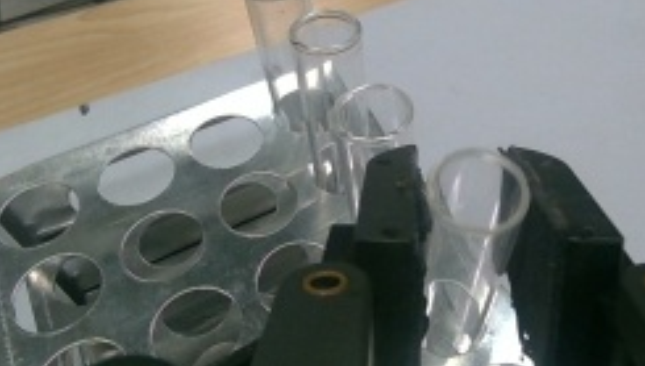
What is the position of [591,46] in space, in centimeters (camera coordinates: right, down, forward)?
(13.7, -7.0, 27.7)

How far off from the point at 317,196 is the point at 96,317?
54 millimetres

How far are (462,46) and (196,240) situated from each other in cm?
19.4

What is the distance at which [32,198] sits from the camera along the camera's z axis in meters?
0.150

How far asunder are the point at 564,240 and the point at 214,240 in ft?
0.278

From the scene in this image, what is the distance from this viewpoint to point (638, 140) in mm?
238

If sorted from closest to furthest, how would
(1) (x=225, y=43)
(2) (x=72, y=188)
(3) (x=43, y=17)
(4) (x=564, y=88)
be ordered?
(2) (x=72, y=188)
(4) (x=564, y=88)
(1) (x=225, y=43)
(3) (x=43, y=17)

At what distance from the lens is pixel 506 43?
0.924ft

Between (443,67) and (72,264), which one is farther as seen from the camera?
(443,67)

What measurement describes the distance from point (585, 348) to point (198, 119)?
117 mm

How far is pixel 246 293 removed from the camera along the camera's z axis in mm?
128

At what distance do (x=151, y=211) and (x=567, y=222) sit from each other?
9.9 cm

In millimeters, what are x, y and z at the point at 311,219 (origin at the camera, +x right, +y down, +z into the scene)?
(-2, 9, 137)

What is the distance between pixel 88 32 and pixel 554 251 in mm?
324

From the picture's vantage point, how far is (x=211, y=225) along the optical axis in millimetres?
139

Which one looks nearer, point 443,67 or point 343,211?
point 343,211

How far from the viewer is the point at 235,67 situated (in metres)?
0.283

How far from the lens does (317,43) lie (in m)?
0.103

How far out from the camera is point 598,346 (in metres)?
0.077

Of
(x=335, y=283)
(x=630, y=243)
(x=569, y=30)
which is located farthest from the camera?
(x=569, y=30)

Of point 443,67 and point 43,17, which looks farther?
point 43,17

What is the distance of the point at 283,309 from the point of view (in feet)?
0.228

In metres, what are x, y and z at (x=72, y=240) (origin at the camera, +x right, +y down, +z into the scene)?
(-0.057, 0.013, 0.140)
